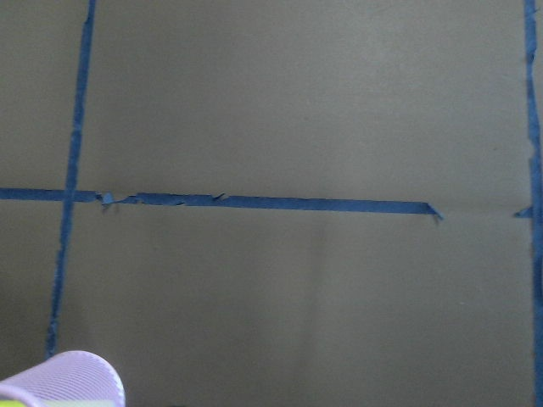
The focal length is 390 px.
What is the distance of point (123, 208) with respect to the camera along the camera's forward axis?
13.46 inches

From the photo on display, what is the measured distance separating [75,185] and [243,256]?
0.530 ft

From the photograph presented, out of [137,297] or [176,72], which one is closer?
[137,297]

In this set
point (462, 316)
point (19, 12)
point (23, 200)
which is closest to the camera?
point (462, 316)

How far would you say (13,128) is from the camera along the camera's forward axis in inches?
13.97

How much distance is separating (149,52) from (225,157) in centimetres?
12.2

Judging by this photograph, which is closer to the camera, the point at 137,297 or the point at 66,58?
the point at 137,297

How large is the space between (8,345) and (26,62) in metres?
0.25

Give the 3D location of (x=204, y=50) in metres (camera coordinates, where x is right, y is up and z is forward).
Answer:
(-0.062, 0.139, 0.358)

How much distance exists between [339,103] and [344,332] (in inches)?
7.72

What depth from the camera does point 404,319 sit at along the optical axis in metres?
0.32

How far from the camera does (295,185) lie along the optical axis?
0.34 m

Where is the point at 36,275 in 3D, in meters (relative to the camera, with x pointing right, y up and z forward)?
(-0.204, -0.064, 0.337)

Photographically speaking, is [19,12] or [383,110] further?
[19,12]

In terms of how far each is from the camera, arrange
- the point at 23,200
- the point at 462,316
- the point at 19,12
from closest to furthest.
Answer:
the point at 462,316 < the point at 23,200 < the point at 19,12

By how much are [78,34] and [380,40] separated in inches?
10.95

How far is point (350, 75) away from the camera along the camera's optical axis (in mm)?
350

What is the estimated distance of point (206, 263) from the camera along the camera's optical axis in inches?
13.13

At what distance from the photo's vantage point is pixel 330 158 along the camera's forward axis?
341 mm

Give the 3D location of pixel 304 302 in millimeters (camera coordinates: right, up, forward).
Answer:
(26, -83, 327)

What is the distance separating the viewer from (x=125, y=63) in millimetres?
359

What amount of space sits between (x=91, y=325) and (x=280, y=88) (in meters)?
0.26

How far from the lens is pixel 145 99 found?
354 mm
